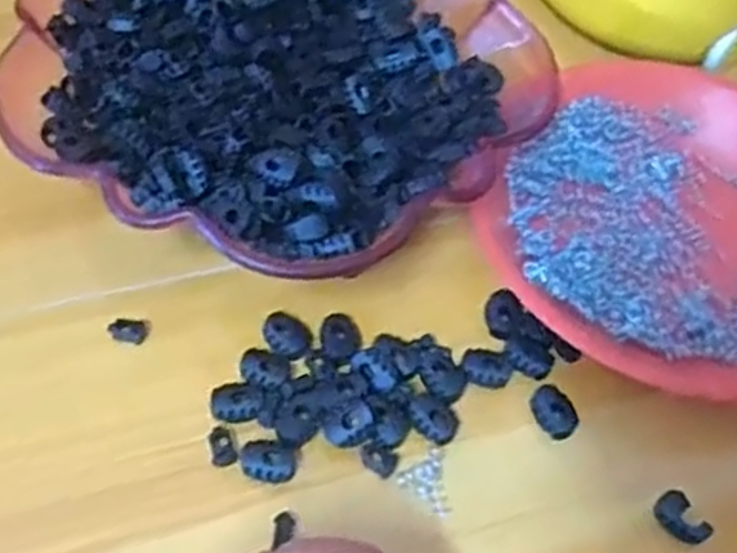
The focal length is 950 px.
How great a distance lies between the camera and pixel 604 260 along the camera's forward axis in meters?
0.451

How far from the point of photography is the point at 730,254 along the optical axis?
1.551 ft

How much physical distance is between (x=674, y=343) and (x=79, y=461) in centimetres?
25.9

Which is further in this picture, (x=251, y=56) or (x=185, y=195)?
(x=251, y=56)

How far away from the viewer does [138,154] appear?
0.414 m

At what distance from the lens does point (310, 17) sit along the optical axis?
49.2 cm

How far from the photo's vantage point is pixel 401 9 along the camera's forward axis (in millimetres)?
501

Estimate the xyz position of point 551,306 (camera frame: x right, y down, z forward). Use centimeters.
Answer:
(7.8, 1.3, 41.7)

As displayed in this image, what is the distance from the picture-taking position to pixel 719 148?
19.82 inches

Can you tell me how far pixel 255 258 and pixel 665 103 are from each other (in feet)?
0.842

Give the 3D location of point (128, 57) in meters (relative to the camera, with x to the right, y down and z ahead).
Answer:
(-0.119, -0.108, 0.456)

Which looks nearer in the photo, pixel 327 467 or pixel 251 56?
pixel 327 467

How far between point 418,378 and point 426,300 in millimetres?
47

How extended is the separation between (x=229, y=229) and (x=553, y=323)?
0.468 feet

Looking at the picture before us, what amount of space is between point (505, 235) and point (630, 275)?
6.0 centimetres

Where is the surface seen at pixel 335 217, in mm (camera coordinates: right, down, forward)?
(-14, -24, 387)

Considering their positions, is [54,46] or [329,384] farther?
[54,46]

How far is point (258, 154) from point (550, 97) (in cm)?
13.9

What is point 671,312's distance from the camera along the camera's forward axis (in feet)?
1.440

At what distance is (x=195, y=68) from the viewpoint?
460mm

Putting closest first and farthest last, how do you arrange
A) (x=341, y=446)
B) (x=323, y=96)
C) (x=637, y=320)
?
(x=341, y=446), (x=637, y=320), (x=323, y=96)

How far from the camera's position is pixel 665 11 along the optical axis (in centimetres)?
50.6

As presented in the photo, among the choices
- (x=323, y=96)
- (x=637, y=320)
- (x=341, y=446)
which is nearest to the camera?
(x=341, y=446)
